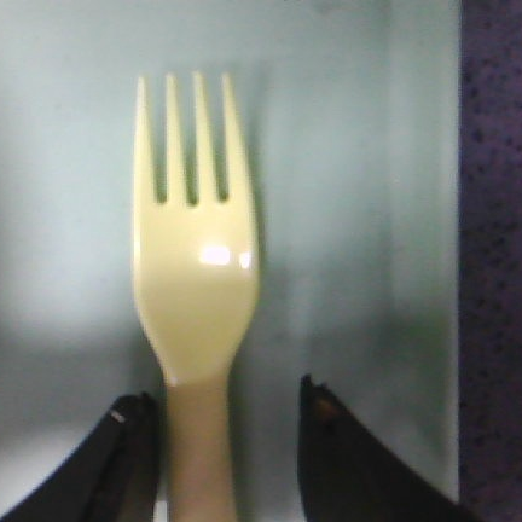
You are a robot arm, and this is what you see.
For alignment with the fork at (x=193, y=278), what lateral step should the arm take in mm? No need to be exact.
It's 7 millimetres to the left.

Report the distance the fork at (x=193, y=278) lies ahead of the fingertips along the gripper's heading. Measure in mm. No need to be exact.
Close to 12 millimetres.

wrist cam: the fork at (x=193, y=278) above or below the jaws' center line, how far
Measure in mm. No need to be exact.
Around 29 millimetres up, I think.

